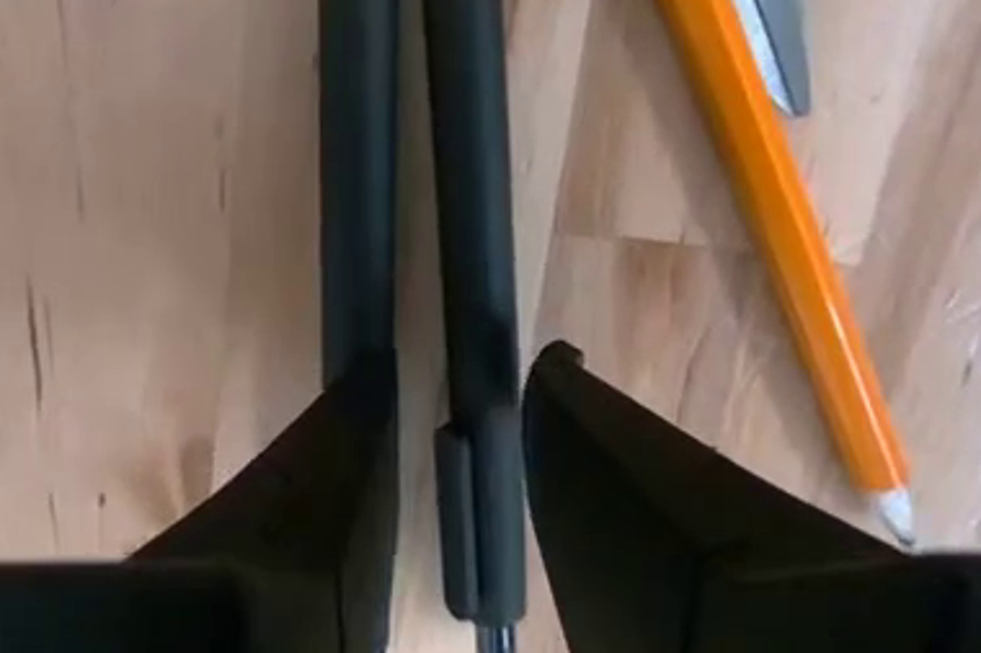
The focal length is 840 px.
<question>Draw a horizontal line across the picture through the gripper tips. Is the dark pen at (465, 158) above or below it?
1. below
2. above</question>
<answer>2</answer>
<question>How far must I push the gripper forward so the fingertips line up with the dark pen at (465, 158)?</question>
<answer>0.3 in</answer>
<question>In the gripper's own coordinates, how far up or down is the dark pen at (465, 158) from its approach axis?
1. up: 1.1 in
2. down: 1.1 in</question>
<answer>1</answer>
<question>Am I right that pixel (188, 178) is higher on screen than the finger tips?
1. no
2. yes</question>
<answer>2</answer>
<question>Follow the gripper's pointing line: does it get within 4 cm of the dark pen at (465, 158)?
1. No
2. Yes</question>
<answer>2</answer>
